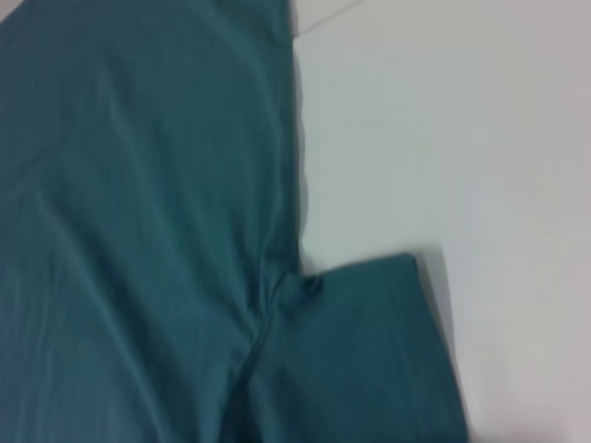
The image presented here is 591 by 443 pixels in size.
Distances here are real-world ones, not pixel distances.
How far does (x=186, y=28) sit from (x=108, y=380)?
0.272 m

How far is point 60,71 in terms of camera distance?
1.876ft

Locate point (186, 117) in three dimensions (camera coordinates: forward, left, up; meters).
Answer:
(0.424, 0.079, 0.075)

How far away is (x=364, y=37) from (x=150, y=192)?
18.4 centimetres

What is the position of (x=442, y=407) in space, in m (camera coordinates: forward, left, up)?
(0.252, -0.064, -0.081)

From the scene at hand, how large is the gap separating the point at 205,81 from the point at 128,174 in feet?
0.302

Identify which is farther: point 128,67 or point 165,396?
point 128,67

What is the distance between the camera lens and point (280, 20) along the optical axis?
1.310 ft

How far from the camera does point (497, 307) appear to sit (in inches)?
9.87

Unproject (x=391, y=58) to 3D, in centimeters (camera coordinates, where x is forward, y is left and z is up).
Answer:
(33.1, -5.4, 9.2)

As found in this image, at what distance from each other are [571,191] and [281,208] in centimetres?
15.2

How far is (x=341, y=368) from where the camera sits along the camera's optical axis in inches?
11.09

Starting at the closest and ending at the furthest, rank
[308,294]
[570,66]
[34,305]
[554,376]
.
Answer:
[554,376], [570,66], [308,294], [34,305]

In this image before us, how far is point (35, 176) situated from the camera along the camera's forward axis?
0.529 metres

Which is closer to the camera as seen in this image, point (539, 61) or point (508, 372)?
point (508, 372)

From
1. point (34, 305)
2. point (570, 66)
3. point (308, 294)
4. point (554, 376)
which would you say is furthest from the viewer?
point (34, 305)

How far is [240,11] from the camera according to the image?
0.431 meters

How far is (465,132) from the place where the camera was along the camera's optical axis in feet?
0.943

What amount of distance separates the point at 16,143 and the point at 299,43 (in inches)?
13.28

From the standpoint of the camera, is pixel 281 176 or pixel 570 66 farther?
pixel 281 176

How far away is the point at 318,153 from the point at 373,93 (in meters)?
0.045

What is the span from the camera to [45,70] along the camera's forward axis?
1.940 ft

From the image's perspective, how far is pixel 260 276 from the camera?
32.6cm
